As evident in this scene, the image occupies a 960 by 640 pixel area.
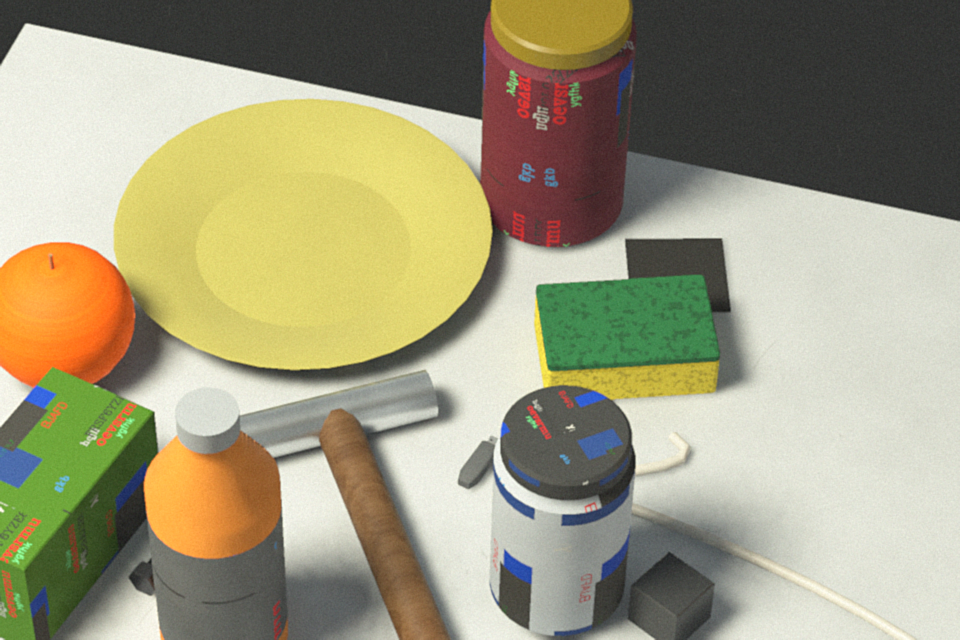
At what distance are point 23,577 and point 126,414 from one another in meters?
0.109

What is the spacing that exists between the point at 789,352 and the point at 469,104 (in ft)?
4.434

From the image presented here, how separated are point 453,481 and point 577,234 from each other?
0.611 feet

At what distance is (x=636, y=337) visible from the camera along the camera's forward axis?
5.121 feet

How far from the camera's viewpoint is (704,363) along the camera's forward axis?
61.35 inches

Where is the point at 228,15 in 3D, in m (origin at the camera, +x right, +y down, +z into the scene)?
(-0.264, -0.320, 3.002)

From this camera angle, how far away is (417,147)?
1.682m

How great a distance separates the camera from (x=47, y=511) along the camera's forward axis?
142.1 cm

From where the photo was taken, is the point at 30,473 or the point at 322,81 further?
the point at 322,81

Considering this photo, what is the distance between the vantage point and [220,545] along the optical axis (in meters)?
1.357

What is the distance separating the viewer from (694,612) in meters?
1.452

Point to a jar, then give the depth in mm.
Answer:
(556, 117), 1568 mm

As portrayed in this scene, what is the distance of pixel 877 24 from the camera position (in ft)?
9.885

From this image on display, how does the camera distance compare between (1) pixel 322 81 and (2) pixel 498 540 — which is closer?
(2) pixel 498 540

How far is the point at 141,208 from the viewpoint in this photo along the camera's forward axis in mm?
1644

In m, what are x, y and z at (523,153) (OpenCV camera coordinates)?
(0.024, -0.093, 1.595)

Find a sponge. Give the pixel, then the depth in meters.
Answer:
(628,336), 1.561 meters

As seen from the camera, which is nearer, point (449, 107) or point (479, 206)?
point (479, 206)

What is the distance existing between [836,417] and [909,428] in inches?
1.58
